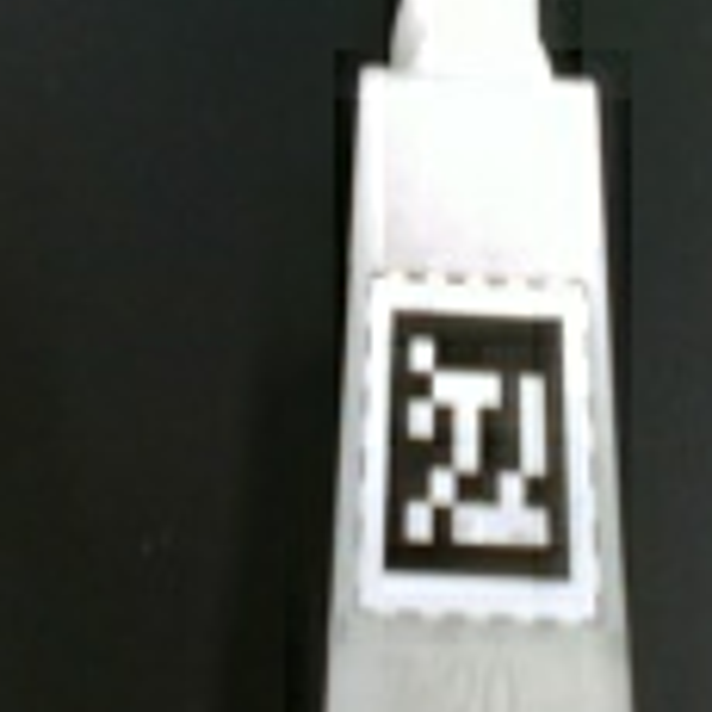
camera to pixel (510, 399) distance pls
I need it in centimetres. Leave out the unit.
10.8
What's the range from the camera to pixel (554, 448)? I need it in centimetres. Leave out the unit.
10.5
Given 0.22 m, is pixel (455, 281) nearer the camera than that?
Yes.
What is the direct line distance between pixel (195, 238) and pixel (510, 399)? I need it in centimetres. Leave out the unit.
6.6
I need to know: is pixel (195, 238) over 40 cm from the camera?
No.
